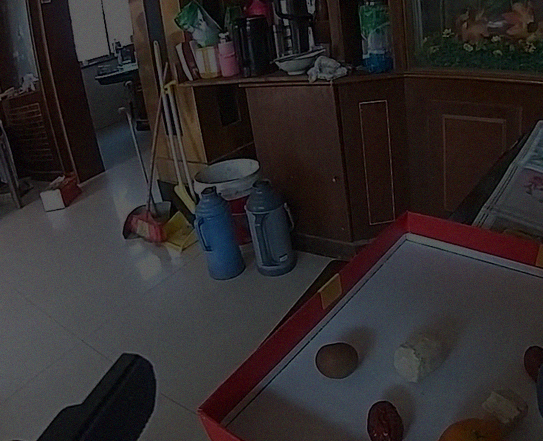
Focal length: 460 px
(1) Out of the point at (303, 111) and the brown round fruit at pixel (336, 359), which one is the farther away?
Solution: the point at (303, 111)
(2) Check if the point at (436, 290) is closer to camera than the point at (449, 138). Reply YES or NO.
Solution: YES
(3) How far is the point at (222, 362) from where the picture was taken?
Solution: The point at (222, 362) sits about 1.41 metres away.
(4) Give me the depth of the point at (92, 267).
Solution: That's 2.12 metres.
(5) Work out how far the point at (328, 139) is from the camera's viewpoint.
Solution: It's about 1.58 metres away.
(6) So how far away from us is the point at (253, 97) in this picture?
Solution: About 1.70 metres.
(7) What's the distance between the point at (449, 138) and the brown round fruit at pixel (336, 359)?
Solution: That's roughly 1.37 metres.
